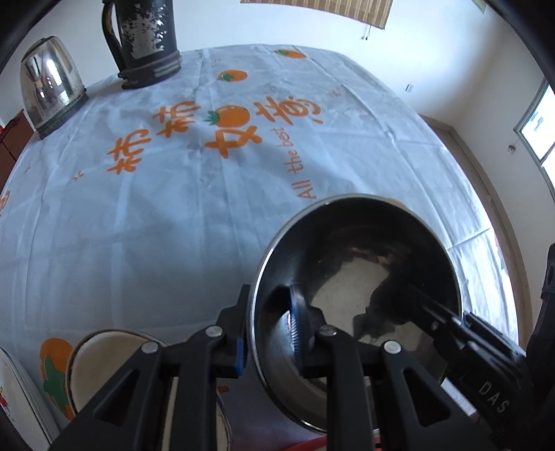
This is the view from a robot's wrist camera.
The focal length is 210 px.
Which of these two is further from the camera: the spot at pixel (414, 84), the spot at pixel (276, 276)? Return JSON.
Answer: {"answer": "spot at pixel (414, 84)"}
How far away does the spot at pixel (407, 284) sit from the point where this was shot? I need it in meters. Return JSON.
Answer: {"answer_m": 0.114}
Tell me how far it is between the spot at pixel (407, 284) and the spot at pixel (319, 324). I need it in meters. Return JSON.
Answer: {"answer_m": 0.075}
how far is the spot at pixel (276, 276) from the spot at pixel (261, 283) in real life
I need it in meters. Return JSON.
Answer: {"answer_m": 0.017}
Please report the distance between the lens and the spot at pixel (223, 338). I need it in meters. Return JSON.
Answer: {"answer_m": 0.075}
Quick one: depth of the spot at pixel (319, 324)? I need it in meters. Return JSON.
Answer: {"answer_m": 0.083}
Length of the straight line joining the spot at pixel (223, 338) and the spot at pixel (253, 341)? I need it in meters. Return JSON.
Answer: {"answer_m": 0.013}
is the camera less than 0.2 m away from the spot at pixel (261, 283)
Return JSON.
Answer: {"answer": true}
